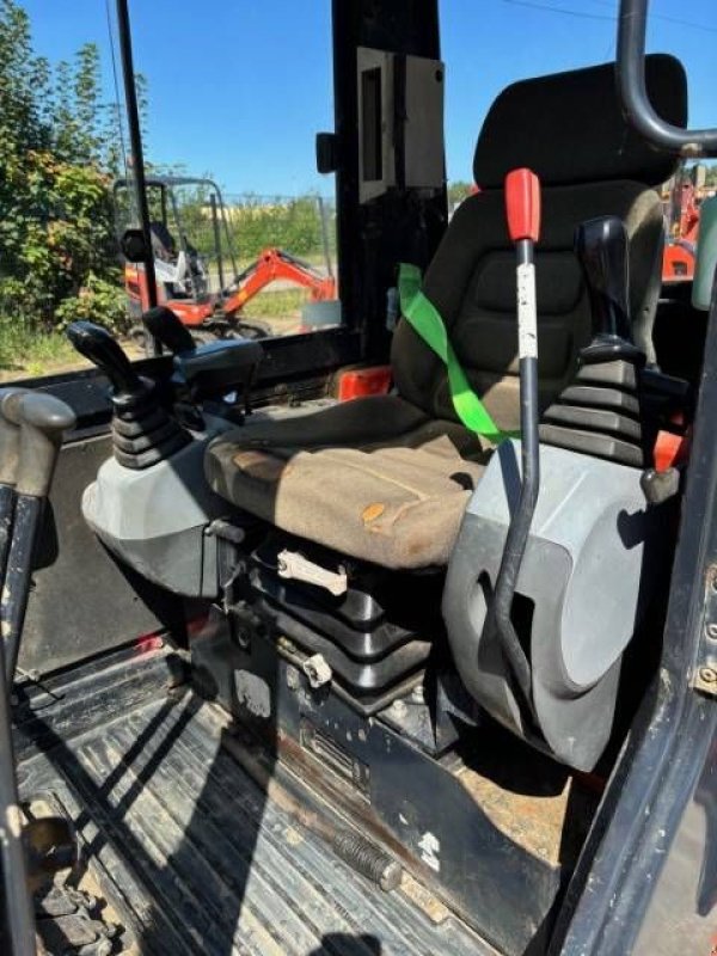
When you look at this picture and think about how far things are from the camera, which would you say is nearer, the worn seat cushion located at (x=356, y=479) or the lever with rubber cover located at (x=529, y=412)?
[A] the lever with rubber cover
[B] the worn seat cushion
A
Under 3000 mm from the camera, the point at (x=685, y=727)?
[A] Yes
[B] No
A
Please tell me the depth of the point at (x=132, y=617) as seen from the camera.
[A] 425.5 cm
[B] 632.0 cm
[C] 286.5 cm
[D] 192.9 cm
D
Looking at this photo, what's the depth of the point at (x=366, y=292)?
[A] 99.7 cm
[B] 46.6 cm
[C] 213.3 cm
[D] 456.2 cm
C
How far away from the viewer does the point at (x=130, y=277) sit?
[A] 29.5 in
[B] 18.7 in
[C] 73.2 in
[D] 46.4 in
C
